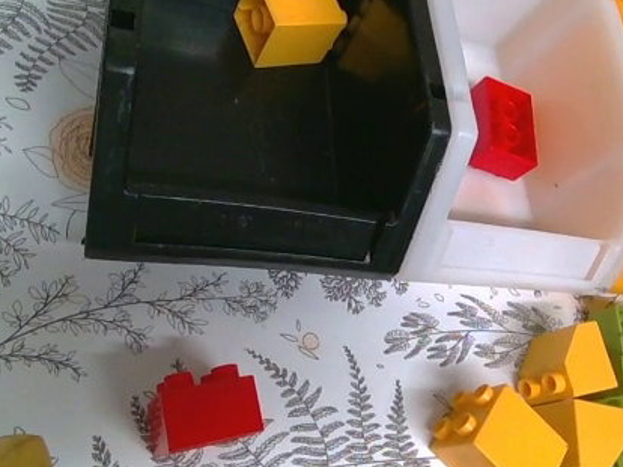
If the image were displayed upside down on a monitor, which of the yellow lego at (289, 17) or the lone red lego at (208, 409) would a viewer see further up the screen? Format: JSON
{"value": "the lone red lego"}
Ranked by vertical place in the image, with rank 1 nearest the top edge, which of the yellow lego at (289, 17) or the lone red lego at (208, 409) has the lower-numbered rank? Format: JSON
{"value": "the yellow lego"}
